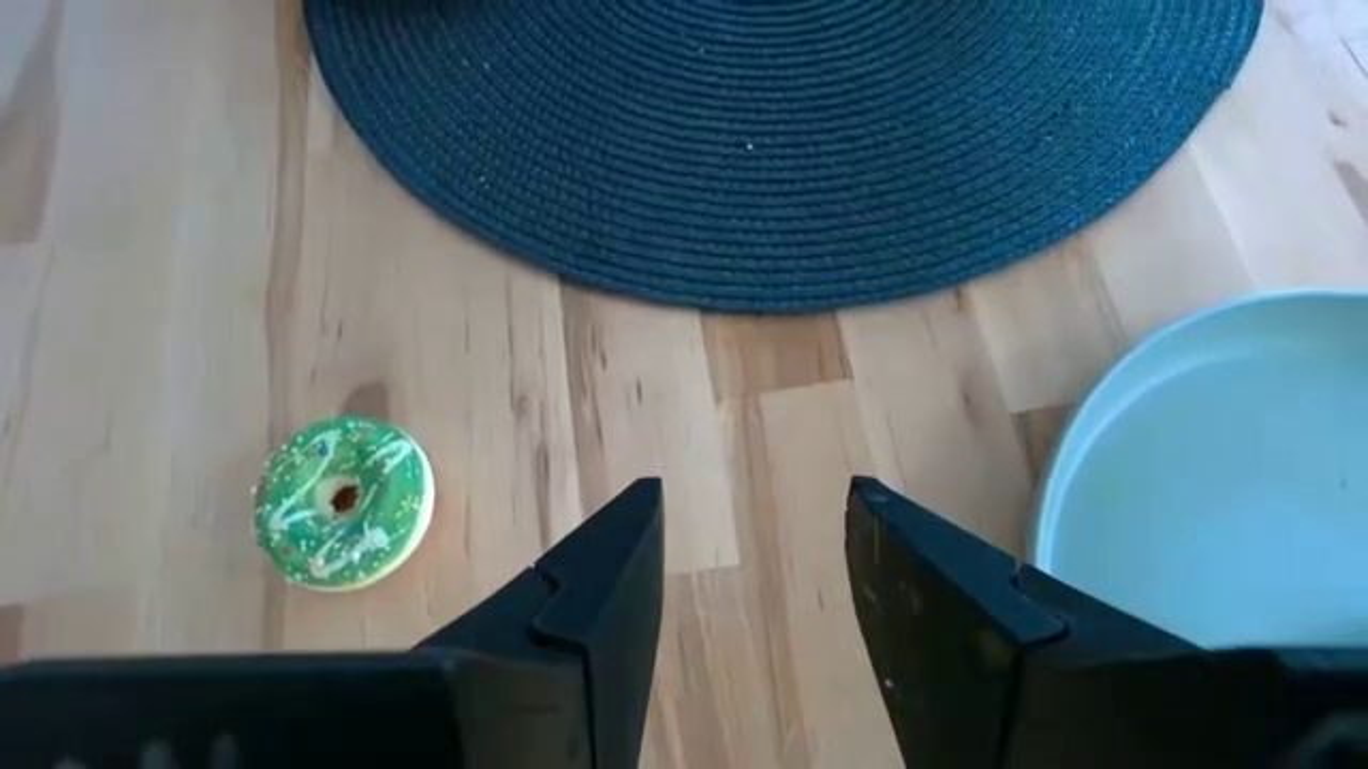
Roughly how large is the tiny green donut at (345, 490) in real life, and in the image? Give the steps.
Real size ~ 4.8 cm
Opposite edges: (257, 504), (432, 504)
Size in pixels = 432 - 257 = 175 px
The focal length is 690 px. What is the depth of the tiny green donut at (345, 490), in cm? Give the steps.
Distance = focal length * real size / size in pixels = 690 * 4.8 / 175 = 18.9 cm
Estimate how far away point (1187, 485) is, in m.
0.201
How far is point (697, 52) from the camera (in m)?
0.265
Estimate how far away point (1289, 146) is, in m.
0.241
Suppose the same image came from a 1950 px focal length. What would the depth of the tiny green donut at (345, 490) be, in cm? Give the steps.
Distance = focal length * real size / size in pixels = 1950 * 4.8 / 175 = 53.5 cm
